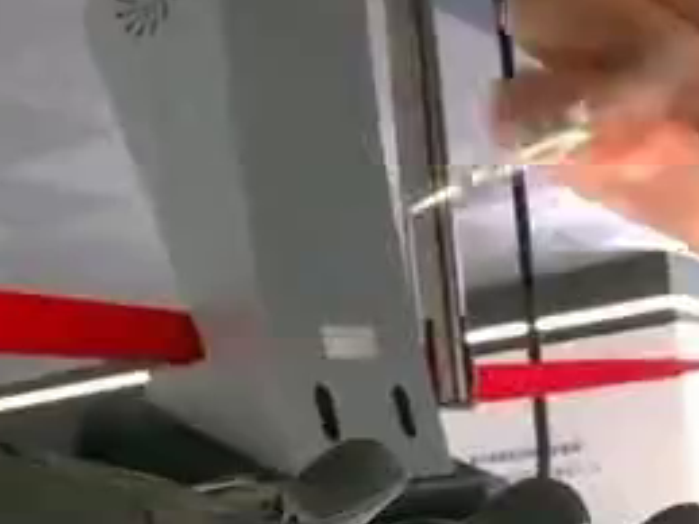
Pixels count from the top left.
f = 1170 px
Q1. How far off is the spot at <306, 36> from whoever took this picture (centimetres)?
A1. 112 cm

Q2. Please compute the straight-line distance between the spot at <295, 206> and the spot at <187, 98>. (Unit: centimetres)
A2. 14 cm

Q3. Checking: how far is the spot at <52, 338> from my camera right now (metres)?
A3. 0.92 m

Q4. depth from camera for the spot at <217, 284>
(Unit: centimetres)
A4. 104 cm

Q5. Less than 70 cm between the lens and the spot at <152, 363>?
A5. No

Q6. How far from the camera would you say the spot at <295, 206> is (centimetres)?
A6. 105 cm

